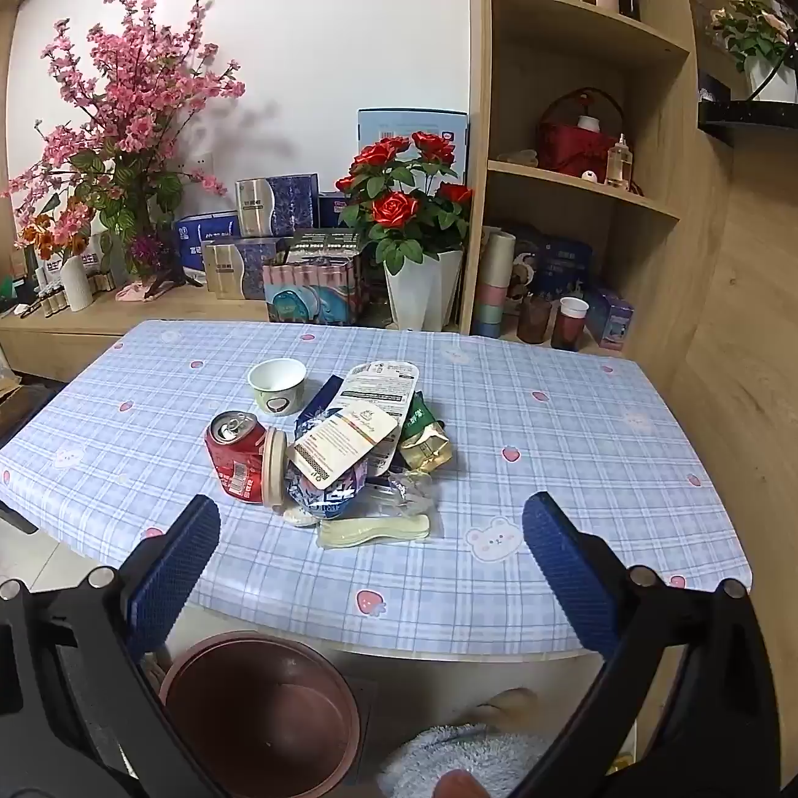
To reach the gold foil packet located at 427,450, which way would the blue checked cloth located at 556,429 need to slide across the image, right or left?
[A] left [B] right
A
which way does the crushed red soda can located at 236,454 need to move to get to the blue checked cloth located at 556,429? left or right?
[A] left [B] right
B
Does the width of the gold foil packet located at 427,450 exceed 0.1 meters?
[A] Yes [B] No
B
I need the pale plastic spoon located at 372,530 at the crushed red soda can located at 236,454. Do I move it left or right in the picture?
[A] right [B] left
B
